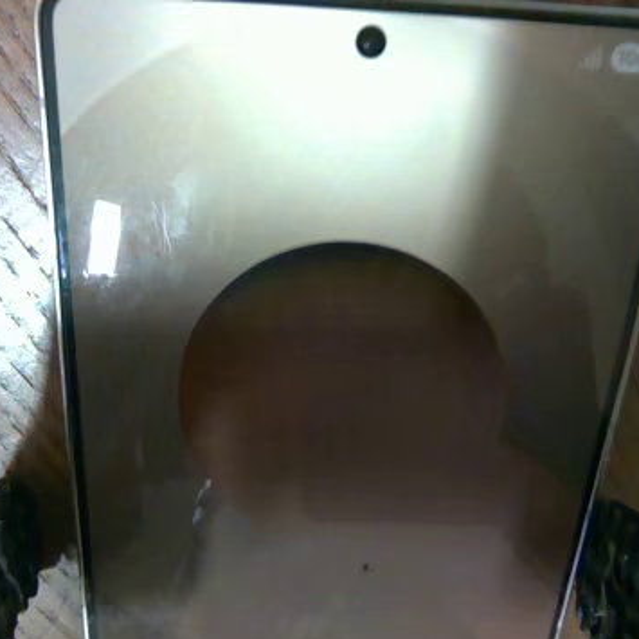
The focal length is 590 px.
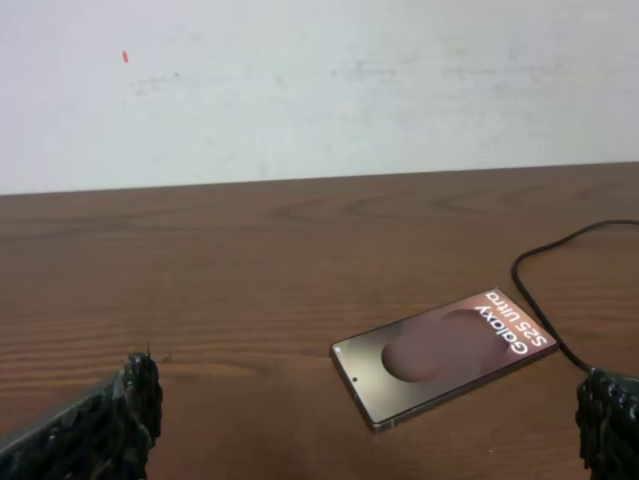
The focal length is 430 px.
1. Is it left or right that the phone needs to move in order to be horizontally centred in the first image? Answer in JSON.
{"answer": "left"}
